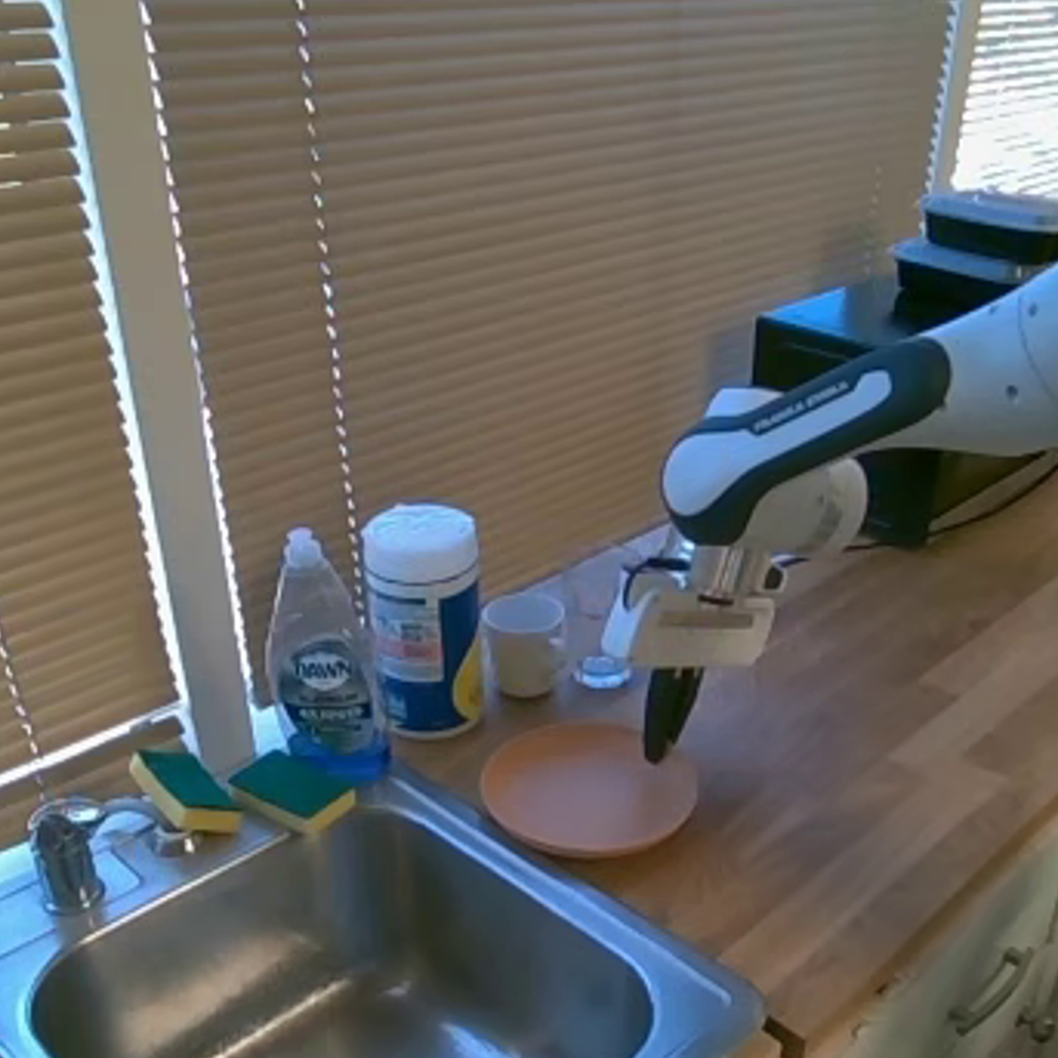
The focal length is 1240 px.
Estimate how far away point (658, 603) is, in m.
1.07
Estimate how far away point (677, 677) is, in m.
1.13
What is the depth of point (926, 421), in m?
0.84
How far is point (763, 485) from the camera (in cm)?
91.9
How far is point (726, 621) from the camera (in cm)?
114.6
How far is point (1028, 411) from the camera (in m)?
0.81
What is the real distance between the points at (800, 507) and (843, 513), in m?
0.05
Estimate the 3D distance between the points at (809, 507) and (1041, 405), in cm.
20.8
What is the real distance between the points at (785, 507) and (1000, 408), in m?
0.19
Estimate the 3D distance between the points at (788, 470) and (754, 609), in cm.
27.9
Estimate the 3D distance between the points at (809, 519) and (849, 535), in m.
0.05
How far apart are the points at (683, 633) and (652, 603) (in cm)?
6.0
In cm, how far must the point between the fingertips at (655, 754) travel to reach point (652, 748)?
1.2
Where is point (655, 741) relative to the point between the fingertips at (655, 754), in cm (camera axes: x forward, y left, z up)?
-1.4, 0.1, 1.3
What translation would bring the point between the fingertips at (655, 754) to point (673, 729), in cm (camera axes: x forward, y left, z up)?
-1.2, -1.6, 2.4
